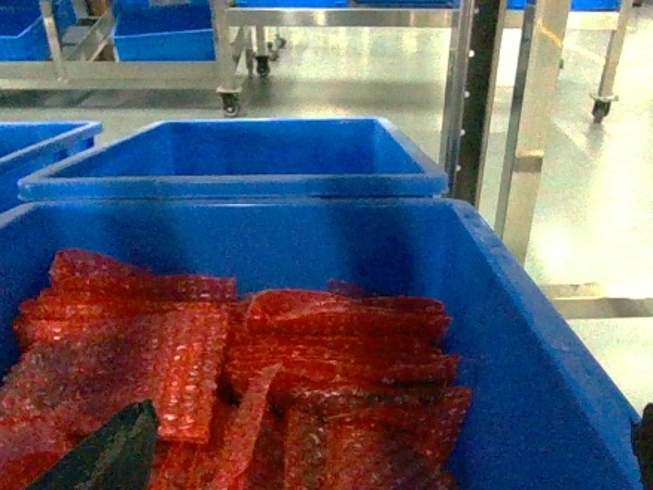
Prompt: Distance of the spot at (156, 228) from the lens?
(a) 479 mm (b) 221 mm (c) 102 mm (d) 47 mm
Response: a

Prompt: Distance of the spot at (143, 361) from the lens?
(a) 367 mm (b) 784 mm (c) 1674 mm
Response: a

Prompt: Distance of the spot at (472, 148) from the lens?
(a) 1087 mm (b) 1550 mm (c) 2210 mm (d) 763 mm
Response: d

Prompt: Distance of the spot at (173, 262) from the lens?
(a) 952 mm (b) 489 mm
Response: b

Prompt: Distance of the spot at (426, 243) from the lens?
(a) 320 mm (b) 484 mm (c) 211 mm (d) 139 mm
Response: b

Prompt: Distance of the spot at (70, 404) from the lens?
(a) 721 mm (b) 341 mm
Response: b

